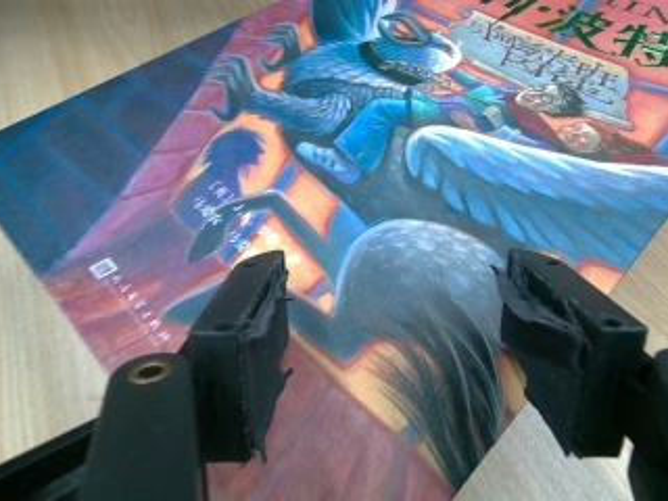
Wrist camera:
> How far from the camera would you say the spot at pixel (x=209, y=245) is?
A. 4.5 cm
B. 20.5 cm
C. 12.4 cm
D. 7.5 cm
C
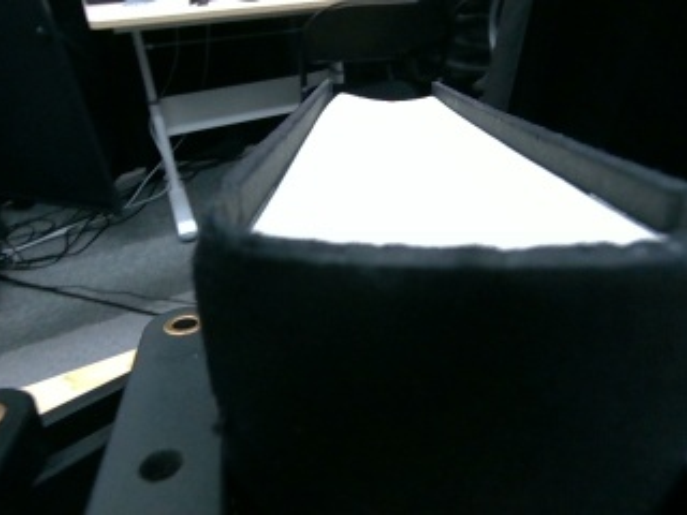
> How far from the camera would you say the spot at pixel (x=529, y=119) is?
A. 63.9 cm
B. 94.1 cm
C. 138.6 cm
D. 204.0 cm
C
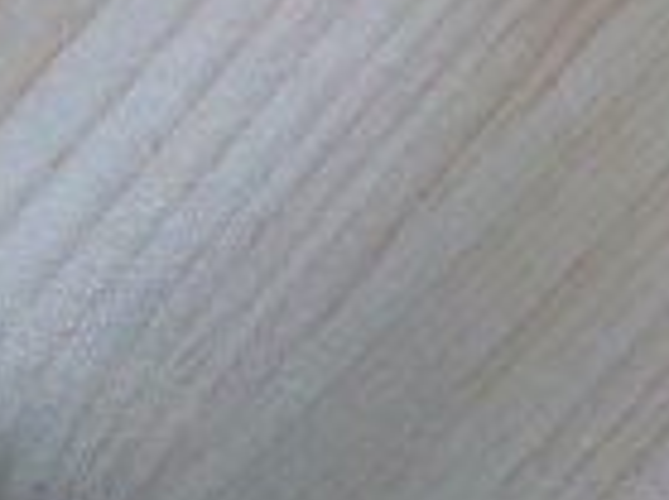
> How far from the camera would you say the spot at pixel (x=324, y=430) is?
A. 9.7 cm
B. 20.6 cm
A
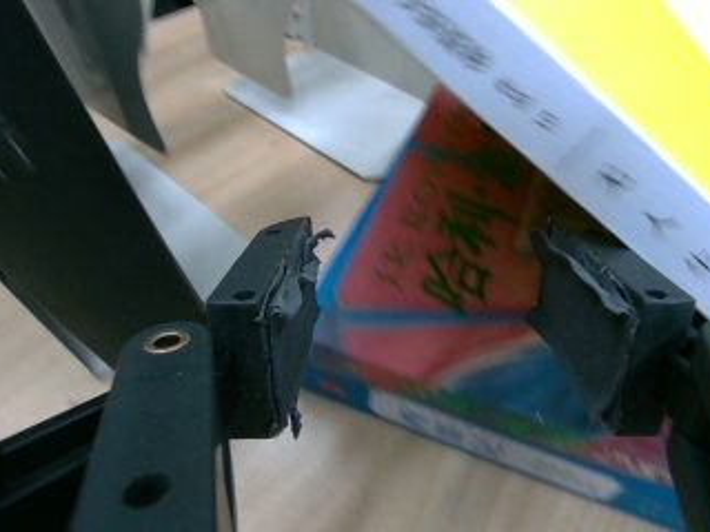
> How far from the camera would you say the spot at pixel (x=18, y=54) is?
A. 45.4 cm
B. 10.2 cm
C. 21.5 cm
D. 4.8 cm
B
